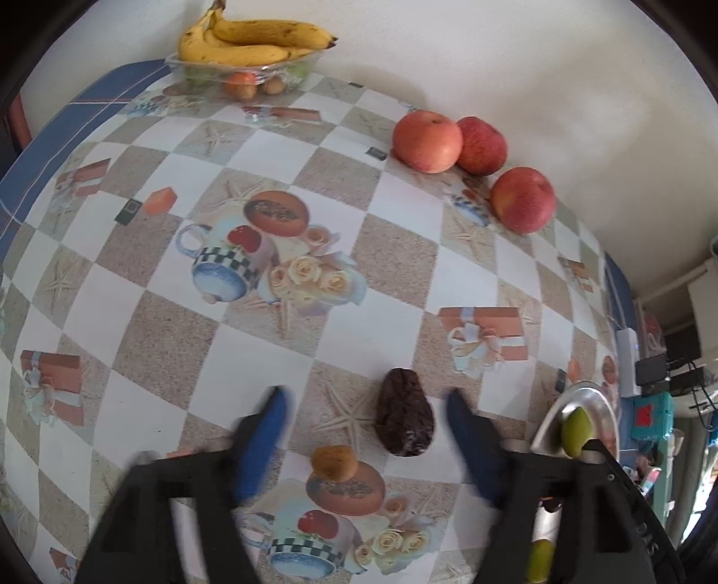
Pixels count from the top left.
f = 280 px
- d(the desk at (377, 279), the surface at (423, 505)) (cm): 17.3
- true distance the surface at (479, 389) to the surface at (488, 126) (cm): 29.9
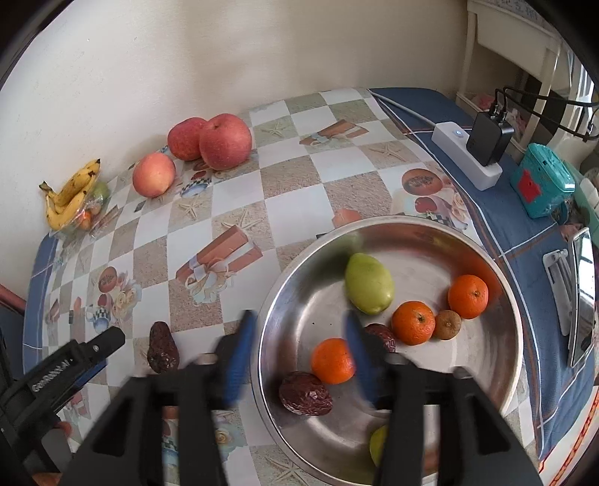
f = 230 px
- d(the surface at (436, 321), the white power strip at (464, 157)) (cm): 22.7
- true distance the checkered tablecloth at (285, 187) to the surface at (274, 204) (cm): 2.5
